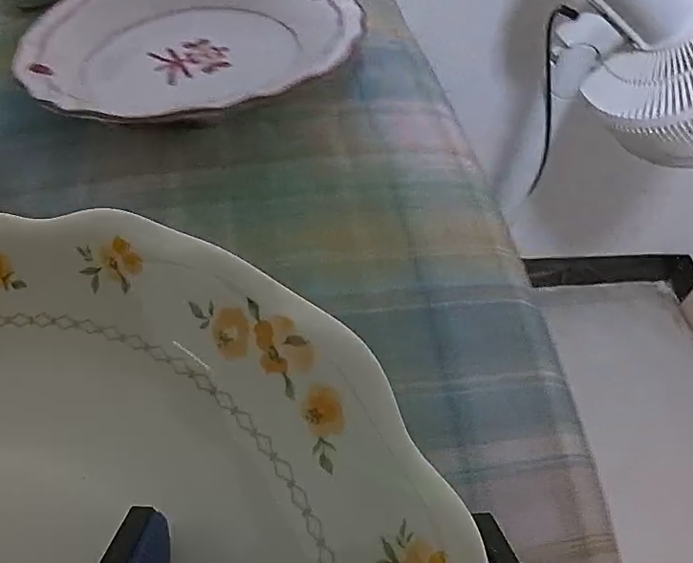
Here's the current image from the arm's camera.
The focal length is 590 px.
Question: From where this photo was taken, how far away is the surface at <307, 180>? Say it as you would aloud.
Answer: Twenty-five centimetres

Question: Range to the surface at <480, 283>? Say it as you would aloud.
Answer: Twenty-two centimetres

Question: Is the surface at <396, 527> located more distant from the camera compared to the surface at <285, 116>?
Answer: No

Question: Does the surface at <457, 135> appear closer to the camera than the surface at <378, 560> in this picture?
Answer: No

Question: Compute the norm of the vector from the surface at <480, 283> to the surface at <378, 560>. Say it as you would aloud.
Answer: Fourteen centimetres

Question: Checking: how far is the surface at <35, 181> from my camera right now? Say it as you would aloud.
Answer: Twenty-four centimetres

